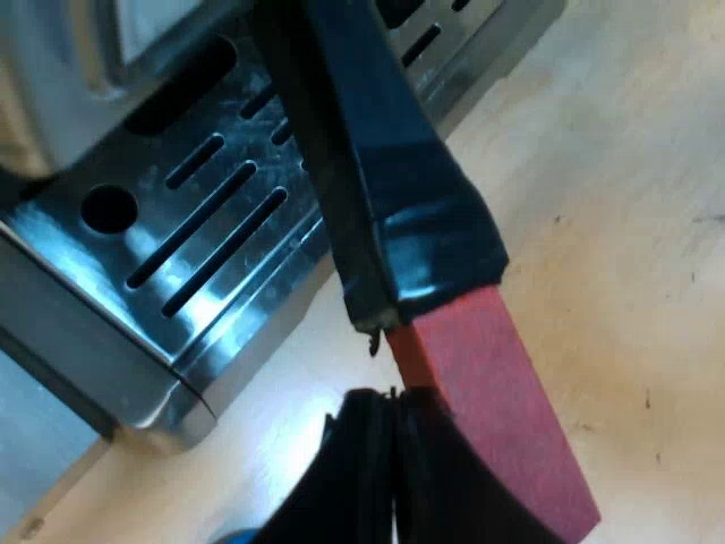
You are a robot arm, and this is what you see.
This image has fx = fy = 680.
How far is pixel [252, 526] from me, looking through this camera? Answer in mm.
Approx. 282 millimetres
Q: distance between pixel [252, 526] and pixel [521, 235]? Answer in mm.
Approx. 194 millimetres
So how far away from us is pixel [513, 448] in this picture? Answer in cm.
Approx. 11.5 centimetres
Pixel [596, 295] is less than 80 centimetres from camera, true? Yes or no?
Yes
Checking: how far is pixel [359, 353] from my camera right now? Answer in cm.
Approx. 31.5 centimetres
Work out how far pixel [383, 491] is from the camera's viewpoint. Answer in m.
Approx. 0.094 metres
